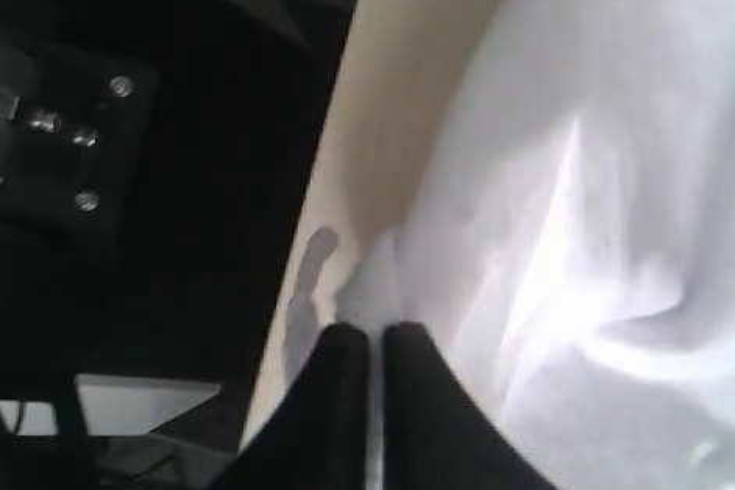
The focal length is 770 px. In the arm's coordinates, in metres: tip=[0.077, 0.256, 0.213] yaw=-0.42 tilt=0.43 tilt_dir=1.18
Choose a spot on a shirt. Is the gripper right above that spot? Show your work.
Shirt: at (656, 214)
Going straight down, the gripper lands at: (366, 282)
Offset right in the image ≈ 0.116 m
Offset up in the image ≈ 0.030 m
Image right, in the arm's axes = (cos(yaw), sin(yaw)) = (cos(-0.42), sin(-0.42)) = (0.913, -0.408)
Image up, in the arm's axes = (-sin(yaw), cos(yaw)) = (0.408, 0.913)
Move = offset right × image right + offset up × image up = 0.116 × (0.913, -0.408) + 0.030 × (0.408, 0.913) = (0.118, -0.020) m
Goal = tip + move = (0.077, 0.256) + (0.118, -0.020) = (0.195, 0.236) m
Length of the move = √(0.118² + (-0.020)²) = 0.120 m
Lined up (within 0.02 m)? 0.120 ≥ 0.02, so no
